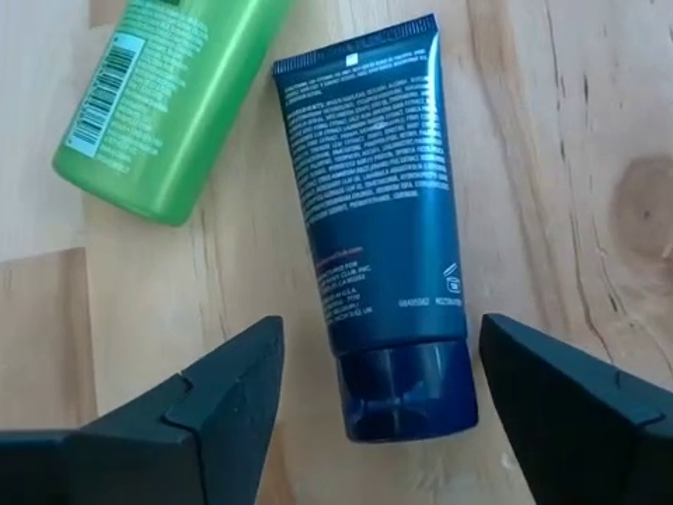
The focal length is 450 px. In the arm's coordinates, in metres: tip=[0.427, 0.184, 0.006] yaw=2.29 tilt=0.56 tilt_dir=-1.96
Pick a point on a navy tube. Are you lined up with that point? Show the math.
Navy tube: pixel (372, 230)
Going straight down, the gripper lands at: (391, 328)
Error right in the image ≈ -0.002 m
Error up in the image ≈ 0.022 m
Image right, in the arm's axes = (cos(yaw), sin(yaw)) = (cos(2.29), sin(2.29)) = (-0.659, 0.752)
Image up, in the arm's axes = (-sin(yaw), cos(yaw)) = (-0.752, -0.659)
Move = error right · image right + error up · image up = -0.002 · (-0.659, 0.752) + 0.022 · (-0.752, -0.659) = (-0.015, -0.016) m
New position = tip + move = (0.427, 0.184) + (-0.015, -0.016) = (0.412, 0.168) m
Length of the move = √((-0.015)² + (-0.016)²) = 0.022 m
Lined up (within 0.02 m)? 0.022 ≥ 0.02, so no
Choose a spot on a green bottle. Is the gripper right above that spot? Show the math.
Green bottle: pixel (163, 97)
Going straight down, the gripper lands at: (391, 328)
Error right in the image ≈ -0.053 m
Error up in the image ≈ 0.055 m
Image right, in the arm's axes = (cos(yaw), sin(yaw)) = (cos(2.29), sin(2.29)) = (-0.659, 0.752)
Image up, in the arm's axes = (-sin(yaw), cos(yaw)) = (-0.752, -0.659)
Move = error right · image right + error up · image up = -0.053 · (-0.659, 0.752) + 0.055 · (-0.752, -0.659) = (-0.006, -0.076) m
New position = tip + move = (0.427, 0.184) + (-0.006, -0.076) = (0.421, 0.108) m
Length of the move = √((-0.006)² + (-0.076)²) = 0.076 m
Lined up (within 0.02 m)? 0.076 ≥ 0.02, so no
